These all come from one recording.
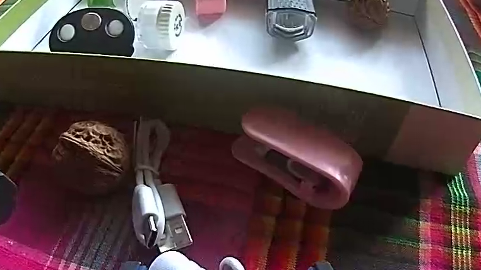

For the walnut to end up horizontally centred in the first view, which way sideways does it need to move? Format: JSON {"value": "left"}
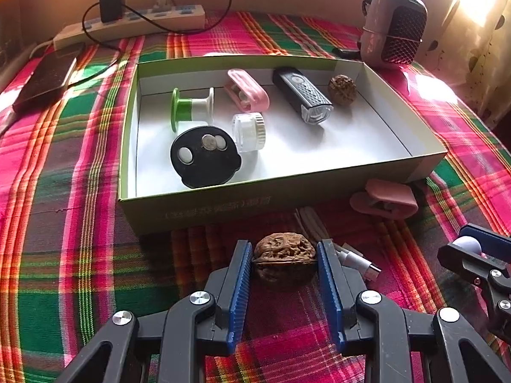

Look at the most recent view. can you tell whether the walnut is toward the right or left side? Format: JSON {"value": "right"}
